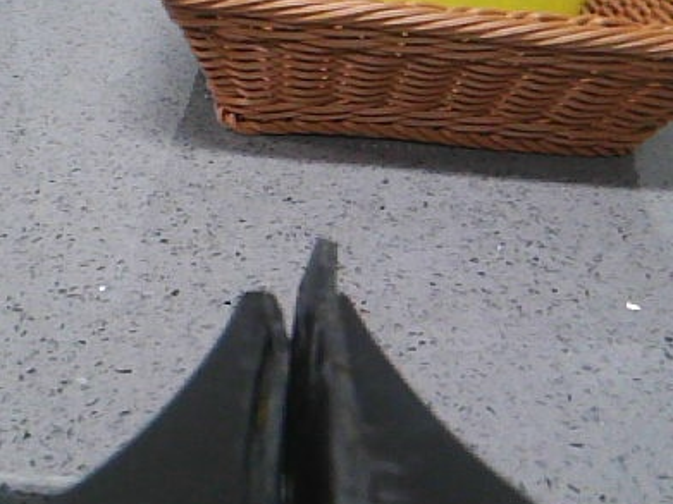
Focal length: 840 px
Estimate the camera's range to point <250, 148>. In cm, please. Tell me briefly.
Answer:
It's about 32.6 cm away.
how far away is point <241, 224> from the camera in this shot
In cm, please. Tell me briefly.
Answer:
28.0 cm, roughly.
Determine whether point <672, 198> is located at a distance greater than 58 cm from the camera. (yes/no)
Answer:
no
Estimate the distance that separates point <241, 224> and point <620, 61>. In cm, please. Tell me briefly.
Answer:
Looks like 14.2 cm.
